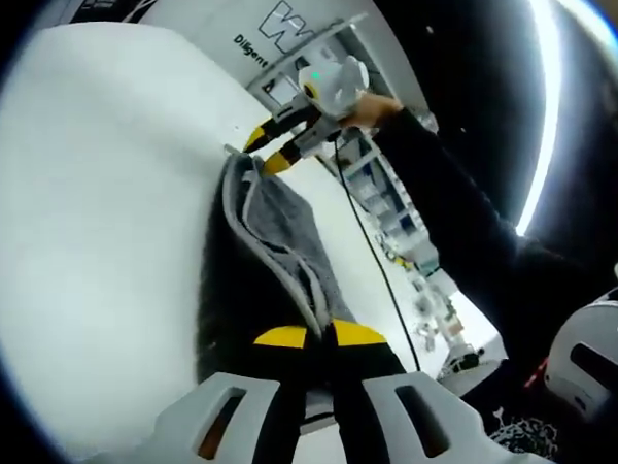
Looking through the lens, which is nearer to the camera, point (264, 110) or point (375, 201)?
point (264, 110)

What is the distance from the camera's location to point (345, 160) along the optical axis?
3.182 m

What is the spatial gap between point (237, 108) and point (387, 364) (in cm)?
61.8

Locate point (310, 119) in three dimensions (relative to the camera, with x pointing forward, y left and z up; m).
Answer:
(0.299, -0.001, 0.170)

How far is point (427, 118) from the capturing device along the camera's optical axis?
2.350 m

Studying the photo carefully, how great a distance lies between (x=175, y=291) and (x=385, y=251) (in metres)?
1.151

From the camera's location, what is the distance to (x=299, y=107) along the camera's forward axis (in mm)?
282

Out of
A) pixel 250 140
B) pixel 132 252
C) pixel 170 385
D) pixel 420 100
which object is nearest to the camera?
pixel 170 385

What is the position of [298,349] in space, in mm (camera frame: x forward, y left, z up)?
(79, 5, -47)

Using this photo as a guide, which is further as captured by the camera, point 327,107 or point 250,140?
point 250,140

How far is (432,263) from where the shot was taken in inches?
76.83

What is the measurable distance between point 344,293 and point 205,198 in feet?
0.841

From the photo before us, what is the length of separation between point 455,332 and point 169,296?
4286mm

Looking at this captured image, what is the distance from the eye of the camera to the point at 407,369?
1.187ft

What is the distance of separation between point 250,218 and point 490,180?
13.502 feet

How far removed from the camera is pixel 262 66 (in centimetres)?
193.7

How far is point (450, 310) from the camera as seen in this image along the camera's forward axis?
10.571 feet

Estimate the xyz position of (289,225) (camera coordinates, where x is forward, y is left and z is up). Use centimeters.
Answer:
(27.6, 2.4, 0.8)

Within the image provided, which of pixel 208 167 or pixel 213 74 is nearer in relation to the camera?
pixel 208 167

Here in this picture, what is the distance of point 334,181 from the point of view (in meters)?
1.140

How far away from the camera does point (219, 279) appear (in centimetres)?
15.8

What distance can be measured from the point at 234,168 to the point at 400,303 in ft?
2.209

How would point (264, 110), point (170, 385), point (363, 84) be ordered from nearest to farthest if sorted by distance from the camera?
point (170, 385)
point (363, 84)
point (264, 110)
